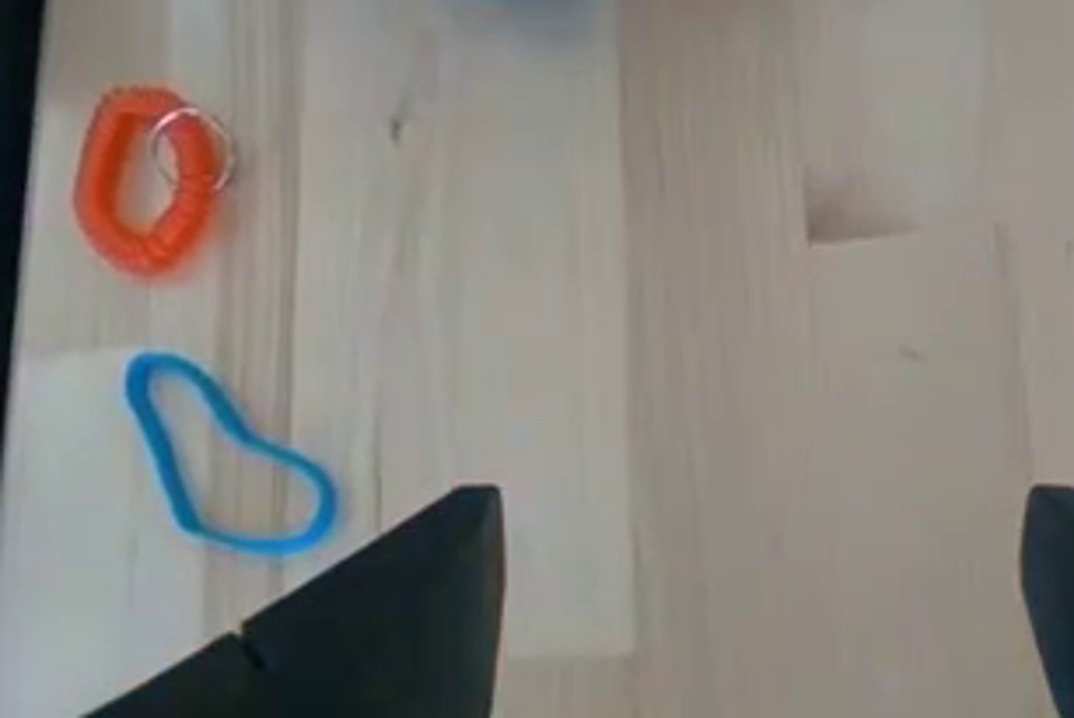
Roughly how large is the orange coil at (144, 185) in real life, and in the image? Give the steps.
Actual size ≈ 5.1 cm
Edge pixels: (112, 264), (180, 100)
Size in pixels = √((180 - 112)² + (264 - 100)²) = 178 px
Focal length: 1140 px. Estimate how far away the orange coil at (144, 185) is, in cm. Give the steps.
Distance from the camera = focal length · actual size / size in pixels = 1140 · 5.1 / 178 = 32.7 cm
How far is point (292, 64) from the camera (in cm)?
32.8
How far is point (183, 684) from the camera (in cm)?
6.6
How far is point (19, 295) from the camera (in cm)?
33.6
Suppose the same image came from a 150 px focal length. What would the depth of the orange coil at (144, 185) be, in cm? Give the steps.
Distance from the camera = focal length · actual size / size in pixels = 150 · 5.1 / 178 = 4.3 cm
